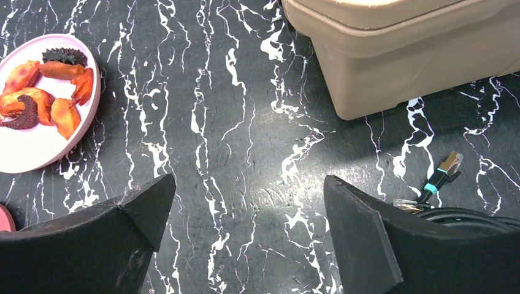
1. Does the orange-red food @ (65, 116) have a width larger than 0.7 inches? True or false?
true
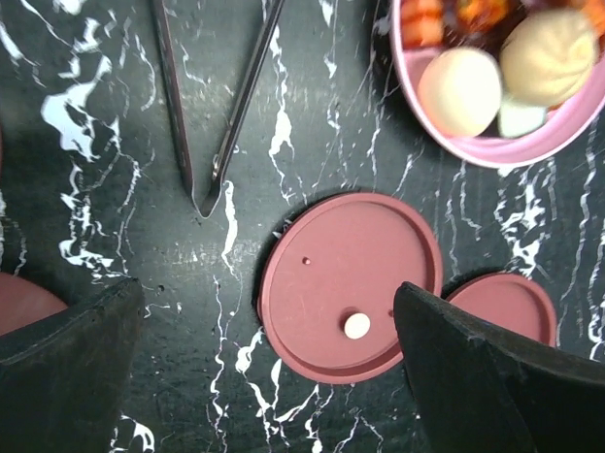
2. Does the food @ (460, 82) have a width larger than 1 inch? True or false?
true
